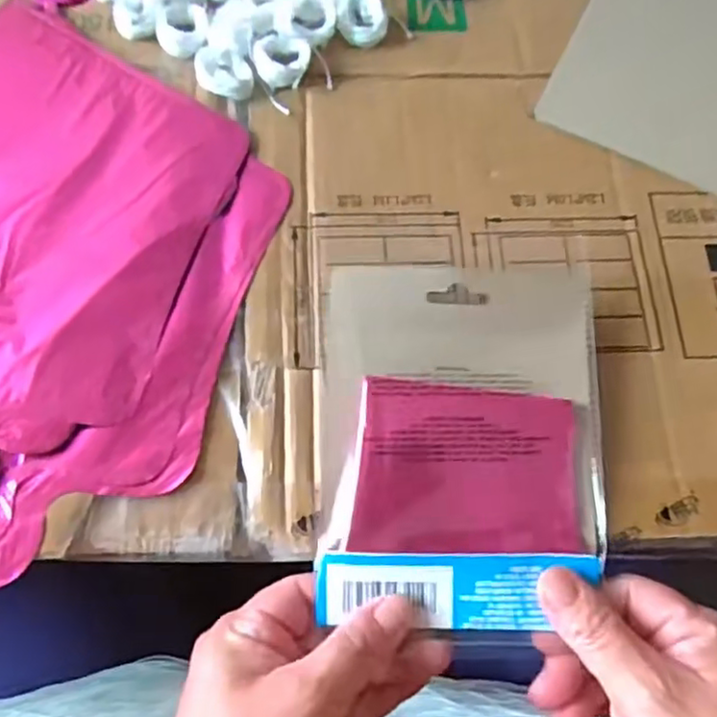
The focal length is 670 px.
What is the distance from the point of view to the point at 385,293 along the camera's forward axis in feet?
1.03

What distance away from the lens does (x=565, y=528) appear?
272mm

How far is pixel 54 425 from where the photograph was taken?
28.0 cm

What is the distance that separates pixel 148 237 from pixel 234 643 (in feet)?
0.60

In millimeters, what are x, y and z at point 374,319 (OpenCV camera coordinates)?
(7, -18, 307)

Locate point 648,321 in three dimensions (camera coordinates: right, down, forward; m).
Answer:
(0.137, -0.017, 0.314)

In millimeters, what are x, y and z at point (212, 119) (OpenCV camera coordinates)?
(-75, -124, 345)

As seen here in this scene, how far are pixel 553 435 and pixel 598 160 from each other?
0.16 metres

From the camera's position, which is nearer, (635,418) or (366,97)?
(635,418)

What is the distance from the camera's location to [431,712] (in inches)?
15.59

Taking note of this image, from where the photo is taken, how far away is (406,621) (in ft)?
0.85

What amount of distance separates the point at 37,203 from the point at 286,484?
0.18 meters

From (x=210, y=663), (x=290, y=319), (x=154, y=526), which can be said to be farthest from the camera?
(x=290, y=319)

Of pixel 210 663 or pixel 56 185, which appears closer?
pixel 210 663

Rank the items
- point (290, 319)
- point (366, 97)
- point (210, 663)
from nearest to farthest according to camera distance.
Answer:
point (210, 663)
point (290, 319)
point (366, 97)

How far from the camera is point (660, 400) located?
11.86 inches

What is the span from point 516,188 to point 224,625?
245 millimetres

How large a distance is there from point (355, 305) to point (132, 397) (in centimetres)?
10.8

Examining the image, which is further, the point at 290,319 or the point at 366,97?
the point at 366,97

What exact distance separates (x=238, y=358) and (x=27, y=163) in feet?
0.49

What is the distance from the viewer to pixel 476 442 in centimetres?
27.8

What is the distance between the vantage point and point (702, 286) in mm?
323

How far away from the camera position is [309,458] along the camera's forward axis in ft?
0.94
